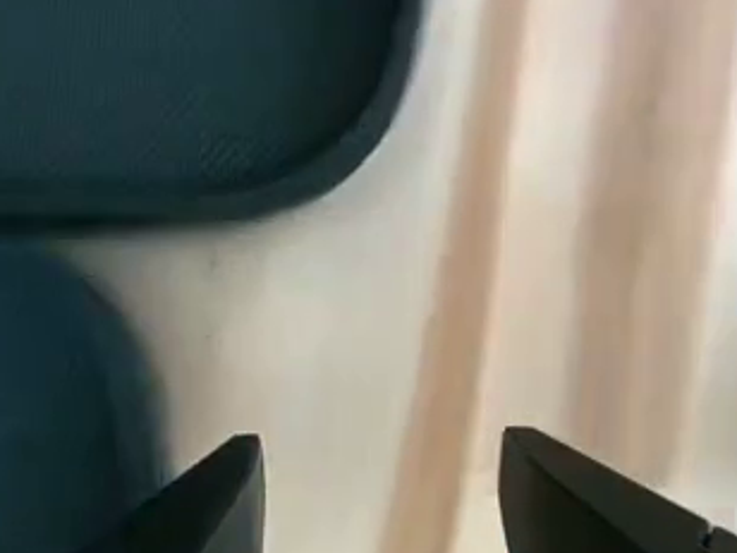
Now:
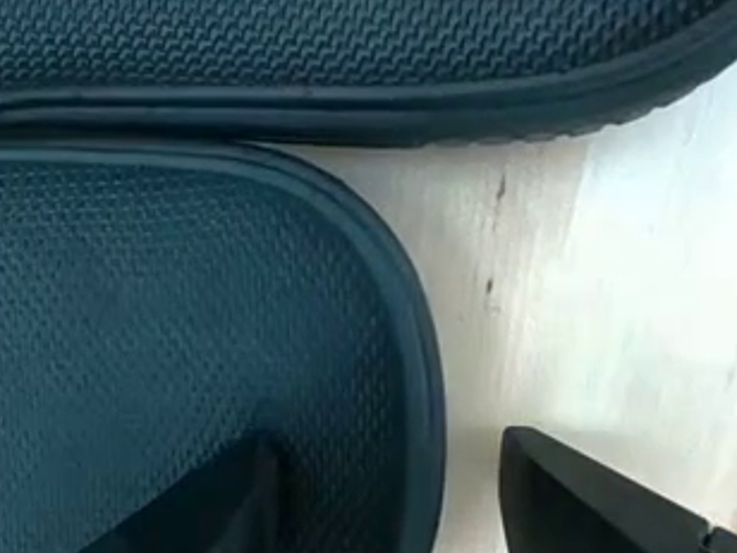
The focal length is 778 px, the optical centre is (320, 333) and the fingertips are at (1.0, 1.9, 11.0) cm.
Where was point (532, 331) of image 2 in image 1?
[247, 364]
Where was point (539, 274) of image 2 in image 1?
[248, 323]
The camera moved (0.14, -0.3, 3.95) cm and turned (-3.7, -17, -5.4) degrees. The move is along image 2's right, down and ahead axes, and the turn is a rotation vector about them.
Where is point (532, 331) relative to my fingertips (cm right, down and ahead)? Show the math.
Same point in image 1: (247, 364)
Lens distortion: small
Corrected for the turn = (247, 364) rotated by (3.7, 17, 5.4) degrees = (480, 317)
Shift in x = 480 - 532 = -52 px
Pixels from centre = 480 - 320 = 160 px
Depth = (focal length * move right - pixels from centre * move ahead) / shift = (778 * 0.14 - 160 * 3.95) / (-52) = (108.92 - 632) / (-52) = -523.08 / (-52) = 10.1 cm
Right of the camera = (x - centre x) * depth / focal length = (532 - 320) * 10.1 / 778 = 2.8 cm
Down from the camera = (y - centre y) * depth / focal length = (331 - 333) * 10.1 / 778 = 0.0 cm
From the fingertips = (right, down, depth) - fingertips = (2.8, 0.0, 10.1) - (1.0, 1.9, 11.0) = (1.8, -1.9, -0.9) cm
Between the fingers? no
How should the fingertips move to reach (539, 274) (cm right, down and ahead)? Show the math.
Same point in image 1: (248, 323)
Lens distortion: small
Corrected for the turn = (248, 323) rotated by (3.7, 17, 5.4) degrees = (485, 276)
Shift in x = 485 - 539 = -54 px
Pixels from centre = 485 - 320 = 165 px
Depth = (focal length * move right - pixels from centre * move ahead) / shift = (778 * 0.14 - 165 * 3.95) / (-54) = (108.92 - 651.75) / (-54) = -542.83 / (-54) = 10.1 cm
Right of the camera = (x - centre x) * depth / focal length = (539 - 320) * 10.1 / 778 = 2.8 cm
Down from the camera = (y - centre y) * depth / focal length = (274 - 333) * 10.1 / 778 = -0.8 cm
From the fingertips = (right, down, depth) - fingertips = (2.8, -0.8, 10.1) - (1.0, 1.9, 11.0) = (1.8, -2.7, -0.9) cm
Between the fingers? no
